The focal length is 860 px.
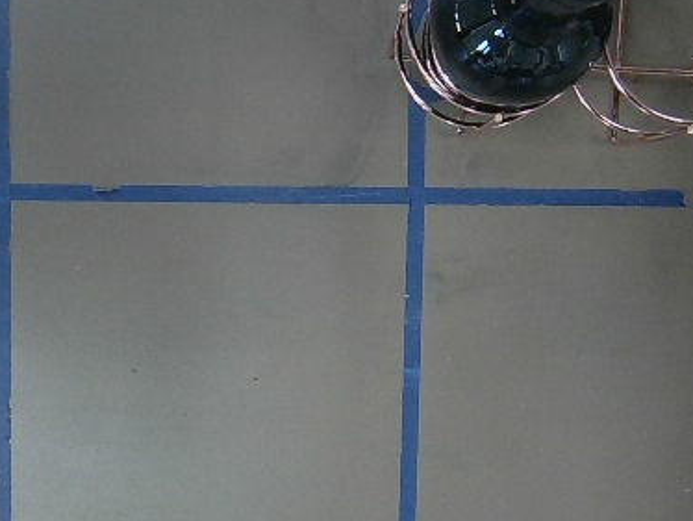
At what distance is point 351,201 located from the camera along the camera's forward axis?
0.500 meters

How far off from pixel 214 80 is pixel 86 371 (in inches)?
7.43

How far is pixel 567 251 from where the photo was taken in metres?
0.501

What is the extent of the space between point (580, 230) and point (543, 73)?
19.0 cm

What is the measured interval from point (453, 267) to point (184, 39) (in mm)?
205

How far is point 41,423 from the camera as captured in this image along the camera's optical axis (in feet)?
1.671

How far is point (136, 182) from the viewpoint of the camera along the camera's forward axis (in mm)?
501

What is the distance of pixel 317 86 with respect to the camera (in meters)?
0.497

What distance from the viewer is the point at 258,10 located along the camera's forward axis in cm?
49.4

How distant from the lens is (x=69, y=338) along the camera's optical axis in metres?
0.506

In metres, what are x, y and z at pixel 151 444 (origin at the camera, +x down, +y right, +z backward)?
(0.110, -0.117, -0.510)

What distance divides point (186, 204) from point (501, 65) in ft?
0.769

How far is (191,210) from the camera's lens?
0.501m

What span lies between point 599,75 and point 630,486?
0.241 metres

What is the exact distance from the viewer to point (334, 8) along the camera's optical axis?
1.620 feet

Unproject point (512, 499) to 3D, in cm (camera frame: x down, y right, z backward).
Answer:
(14.2, 9.8, -51.0)

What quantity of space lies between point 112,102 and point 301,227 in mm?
132

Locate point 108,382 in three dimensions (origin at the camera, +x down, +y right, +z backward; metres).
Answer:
(0.073, -0.142, -0.508)
